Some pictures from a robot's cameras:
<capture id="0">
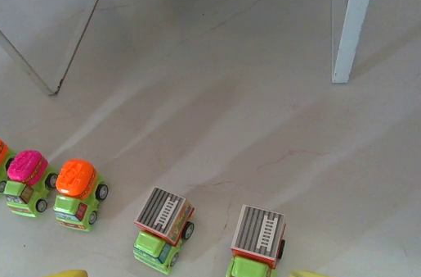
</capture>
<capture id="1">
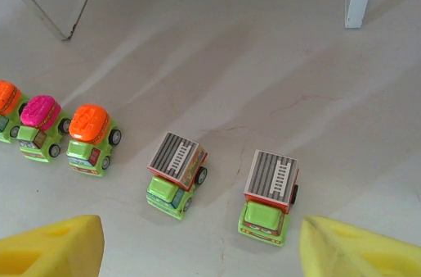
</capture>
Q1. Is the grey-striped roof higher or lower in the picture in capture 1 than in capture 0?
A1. Higher.

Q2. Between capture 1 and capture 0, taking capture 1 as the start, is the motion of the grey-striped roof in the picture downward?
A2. Yes.

